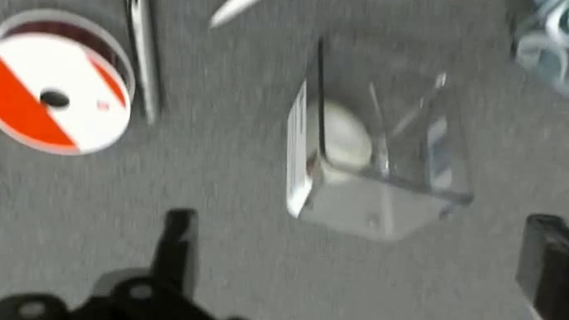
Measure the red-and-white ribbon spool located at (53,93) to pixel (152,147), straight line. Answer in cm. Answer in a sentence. The distance from the red-and-white ribbon spool located at (53,93) to pixel (152,147) is 8.8 centimetres.
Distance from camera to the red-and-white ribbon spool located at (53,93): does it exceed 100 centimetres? No.
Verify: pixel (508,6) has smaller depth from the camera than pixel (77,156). Yes.
